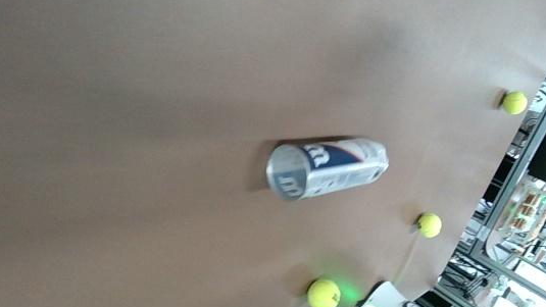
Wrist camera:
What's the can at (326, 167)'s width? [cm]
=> 7.5 cm.
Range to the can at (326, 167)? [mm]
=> 546 mm.
